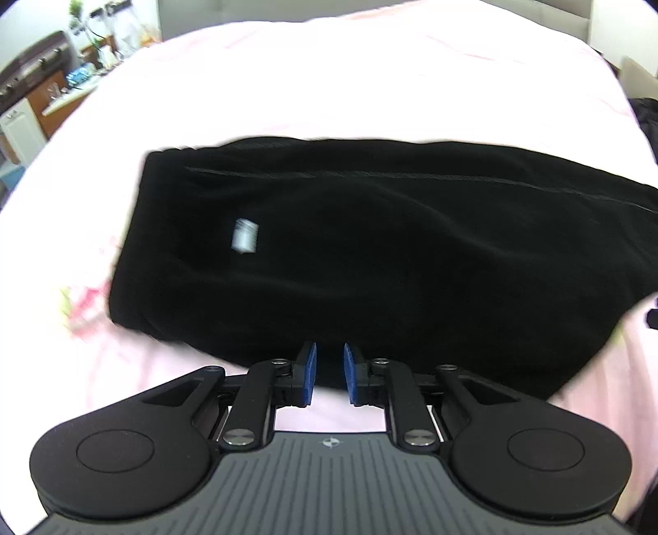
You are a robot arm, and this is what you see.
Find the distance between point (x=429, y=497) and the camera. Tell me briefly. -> Somewhere near 43 millimetres.
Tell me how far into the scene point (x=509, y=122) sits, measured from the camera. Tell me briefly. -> Looks like 448 millimetres.
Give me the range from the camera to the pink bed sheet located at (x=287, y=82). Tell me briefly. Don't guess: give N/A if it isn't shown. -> Close to 505 millimetres.
